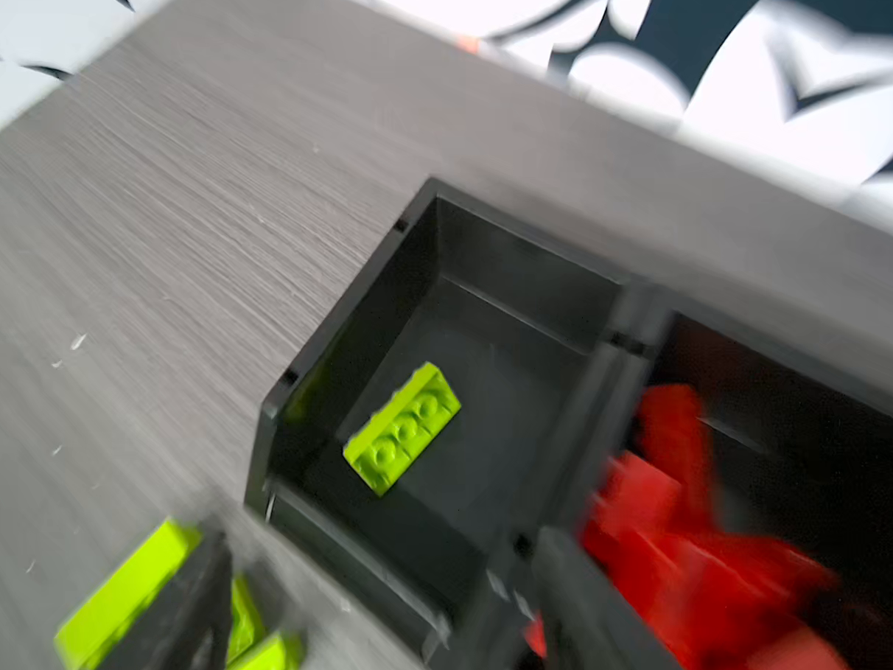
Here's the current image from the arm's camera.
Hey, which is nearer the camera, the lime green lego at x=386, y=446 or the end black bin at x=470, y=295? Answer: Closer: the lime green lego
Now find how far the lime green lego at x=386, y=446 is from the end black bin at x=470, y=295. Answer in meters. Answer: Best guess: 0.107 meters.
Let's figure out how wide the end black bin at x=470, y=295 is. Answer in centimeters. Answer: Close to 12.4 centimeters.
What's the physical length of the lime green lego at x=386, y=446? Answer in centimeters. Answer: close to 6.7 centimeters
